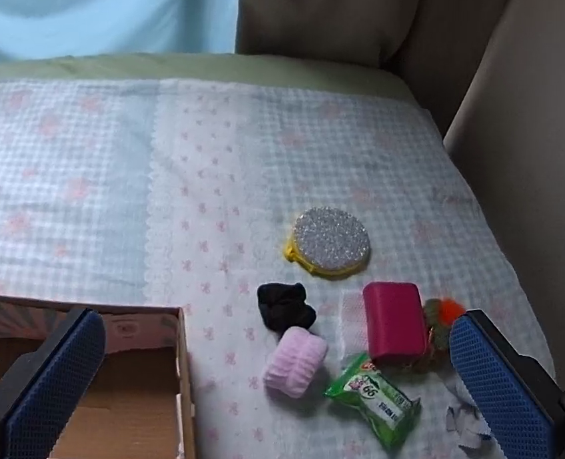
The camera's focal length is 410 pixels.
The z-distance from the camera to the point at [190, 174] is 605 mm.
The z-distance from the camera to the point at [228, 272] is 522 mm.
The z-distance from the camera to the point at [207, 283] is 510 mm.
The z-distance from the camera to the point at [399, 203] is 631 mm.
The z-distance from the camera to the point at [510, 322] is 520 mm.
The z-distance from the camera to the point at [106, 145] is 614 mm.
